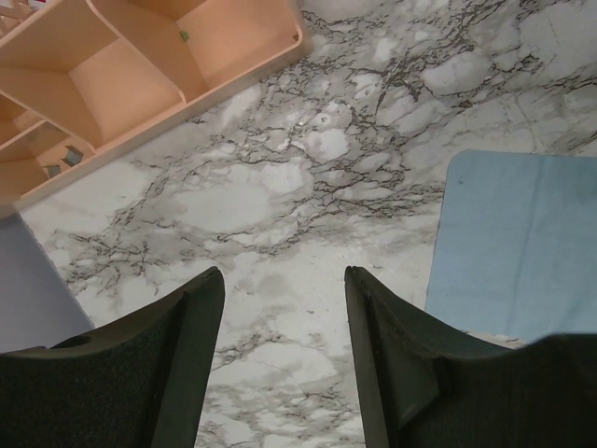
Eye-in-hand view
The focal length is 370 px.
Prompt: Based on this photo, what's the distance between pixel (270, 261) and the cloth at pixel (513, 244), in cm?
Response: 18.4

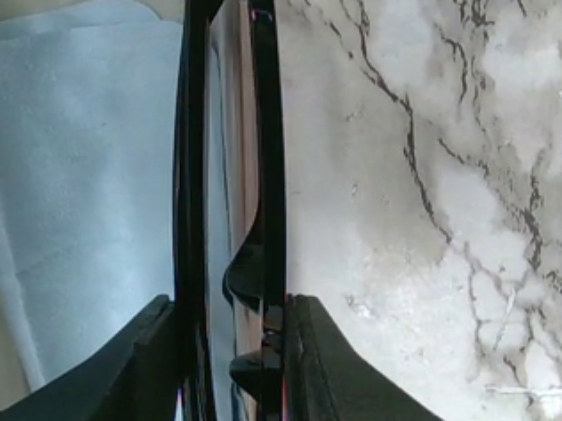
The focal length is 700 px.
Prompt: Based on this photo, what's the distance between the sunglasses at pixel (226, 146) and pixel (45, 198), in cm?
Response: 5.4

